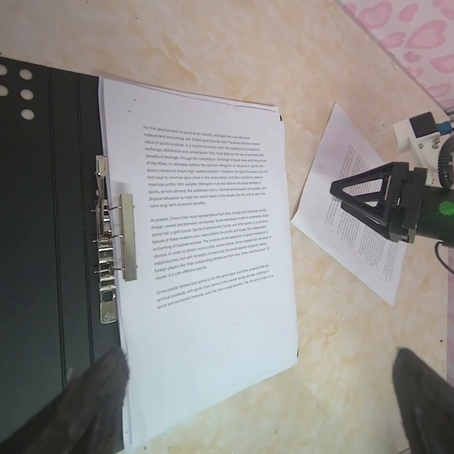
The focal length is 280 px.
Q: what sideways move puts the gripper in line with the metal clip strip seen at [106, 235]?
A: left 5.0 in
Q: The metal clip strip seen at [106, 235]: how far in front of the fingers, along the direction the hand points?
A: roughly 5.7 in
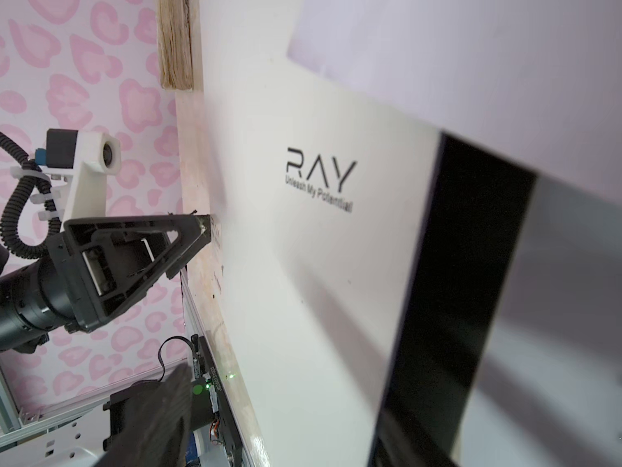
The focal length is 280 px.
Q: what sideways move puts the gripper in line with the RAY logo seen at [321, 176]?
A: right 0.7 in
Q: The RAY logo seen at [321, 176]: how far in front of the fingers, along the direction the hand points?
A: roughly 0.9 in
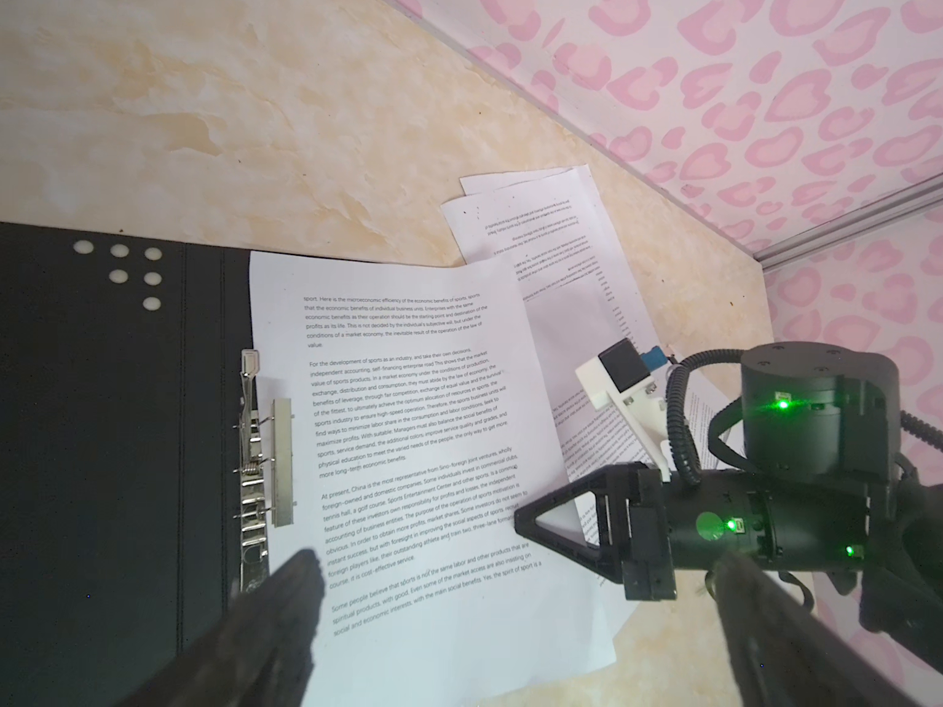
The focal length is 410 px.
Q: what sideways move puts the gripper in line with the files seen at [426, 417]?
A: left 2.6 in
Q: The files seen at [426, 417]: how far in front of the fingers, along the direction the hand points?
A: roughly 7.9 in
